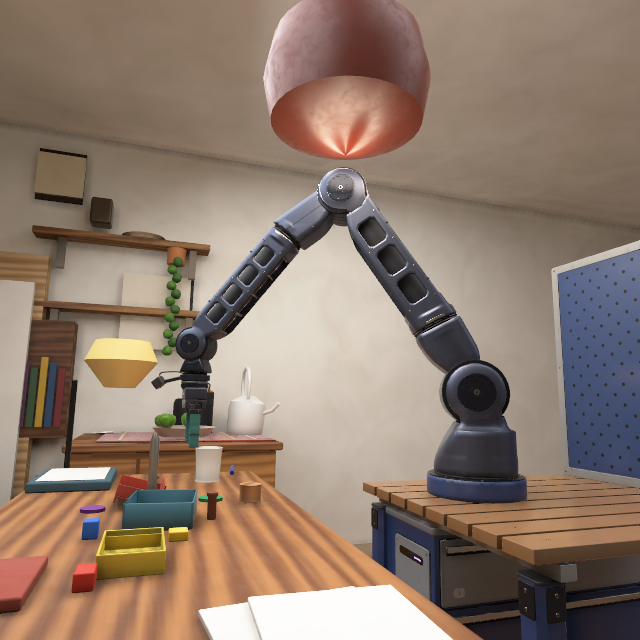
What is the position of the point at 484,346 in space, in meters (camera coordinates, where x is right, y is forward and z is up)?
(1.277, 3.871, -0.206)

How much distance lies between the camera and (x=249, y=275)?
1.178 metres

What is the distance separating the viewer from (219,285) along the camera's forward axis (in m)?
3.276

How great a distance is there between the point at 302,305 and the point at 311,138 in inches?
90.28

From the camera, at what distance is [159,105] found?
2802 millimetres

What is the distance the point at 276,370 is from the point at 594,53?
243.7 cm

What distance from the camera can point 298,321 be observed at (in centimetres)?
341.5

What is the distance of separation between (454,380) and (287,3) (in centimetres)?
182.0

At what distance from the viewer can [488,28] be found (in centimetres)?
218.4

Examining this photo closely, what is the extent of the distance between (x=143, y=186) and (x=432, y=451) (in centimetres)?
268.6

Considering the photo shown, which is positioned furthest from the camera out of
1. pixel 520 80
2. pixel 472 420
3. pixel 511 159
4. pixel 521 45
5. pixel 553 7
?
pixel 511 159

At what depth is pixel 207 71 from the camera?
2.504m

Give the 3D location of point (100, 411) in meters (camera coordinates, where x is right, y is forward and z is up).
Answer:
(-1.295, 2.940, -0.540)

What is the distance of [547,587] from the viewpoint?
0.662 m

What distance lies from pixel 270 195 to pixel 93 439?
6.378 ft

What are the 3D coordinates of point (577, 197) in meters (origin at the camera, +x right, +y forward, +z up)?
(2.037, 3.943, 0.969)

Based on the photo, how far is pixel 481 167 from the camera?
3.470 meters

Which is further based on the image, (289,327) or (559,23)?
(289,327)

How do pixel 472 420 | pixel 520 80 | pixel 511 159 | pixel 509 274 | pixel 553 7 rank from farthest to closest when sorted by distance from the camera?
pixel 509 274
pixel 511 159
pixel 520 80
pixel 553 7
pixel 472 420

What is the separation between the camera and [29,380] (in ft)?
8.934

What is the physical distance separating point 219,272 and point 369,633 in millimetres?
2909

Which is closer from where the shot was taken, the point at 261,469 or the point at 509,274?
the point at 261,469

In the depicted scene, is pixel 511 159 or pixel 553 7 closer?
pixel 553 7
